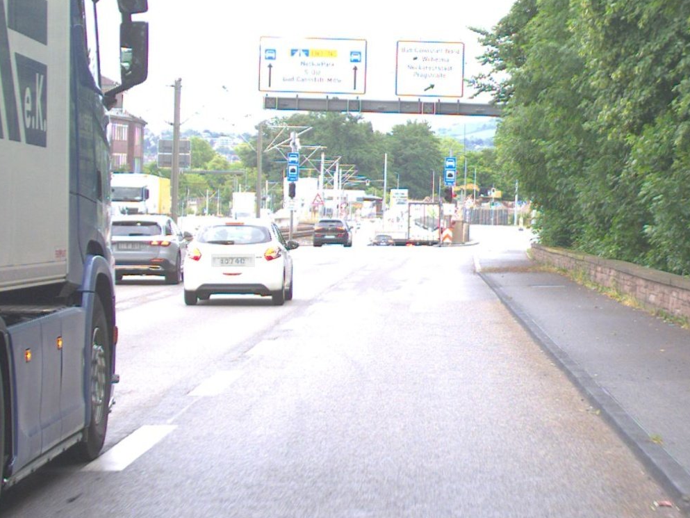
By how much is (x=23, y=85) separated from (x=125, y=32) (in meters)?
3.80

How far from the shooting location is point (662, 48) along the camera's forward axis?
34.0 m

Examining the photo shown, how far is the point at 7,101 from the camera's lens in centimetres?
1072

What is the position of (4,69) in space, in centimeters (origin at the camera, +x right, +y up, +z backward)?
(-151, 84, -1063)

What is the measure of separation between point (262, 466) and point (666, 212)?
117 ft

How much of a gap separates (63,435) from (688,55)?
22.7 metres

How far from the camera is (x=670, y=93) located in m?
33.9

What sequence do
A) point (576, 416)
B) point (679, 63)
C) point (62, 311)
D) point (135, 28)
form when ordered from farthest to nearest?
1. point (679, 63)
2. point (576, 416)
3. point (135, 28)
4. point (62, 311)

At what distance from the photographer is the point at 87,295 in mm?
13624

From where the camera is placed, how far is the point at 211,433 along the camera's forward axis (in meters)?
16.4

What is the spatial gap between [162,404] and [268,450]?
3811 mm

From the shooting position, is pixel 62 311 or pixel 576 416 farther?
pixel 576 416

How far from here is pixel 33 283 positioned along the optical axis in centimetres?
1146

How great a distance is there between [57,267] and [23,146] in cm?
113

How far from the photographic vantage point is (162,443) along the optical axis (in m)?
15.7

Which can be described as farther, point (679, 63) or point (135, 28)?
point (679, 63)

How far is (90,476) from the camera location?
13.8 m

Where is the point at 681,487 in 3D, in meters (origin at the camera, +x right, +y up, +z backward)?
(1.88, -1.27, -13.23)

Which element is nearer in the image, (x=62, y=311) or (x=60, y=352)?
(x=60, y=352)

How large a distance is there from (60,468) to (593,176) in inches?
1909

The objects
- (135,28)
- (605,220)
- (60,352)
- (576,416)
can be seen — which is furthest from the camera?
(605,220)

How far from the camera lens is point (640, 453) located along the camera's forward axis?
1502cm

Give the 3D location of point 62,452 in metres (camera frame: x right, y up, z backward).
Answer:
(-1.48, -1.01, -12.53)
